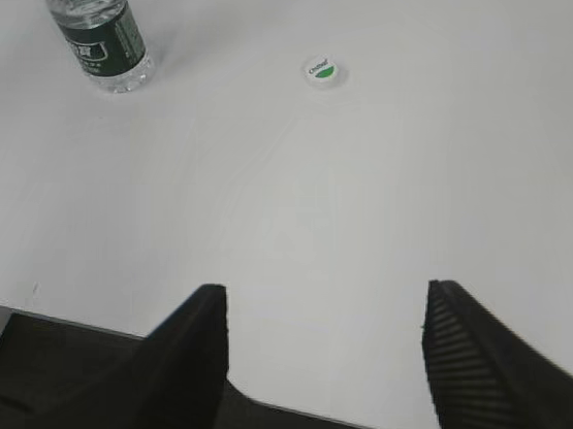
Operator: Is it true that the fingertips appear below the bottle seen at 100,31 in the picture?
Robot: Yes.
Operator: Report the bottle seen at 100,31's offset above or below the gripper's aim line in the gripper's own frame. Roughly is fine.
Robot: 4 centimetres up.
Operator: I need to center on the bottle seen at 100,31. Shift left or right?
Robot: Left.
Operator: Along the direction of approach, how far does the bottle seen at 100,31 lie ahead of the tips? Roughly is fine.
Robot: Around 33 centimetres.
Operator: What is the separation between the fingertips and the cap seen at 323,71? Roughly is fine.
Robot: Around 37 centimetres.
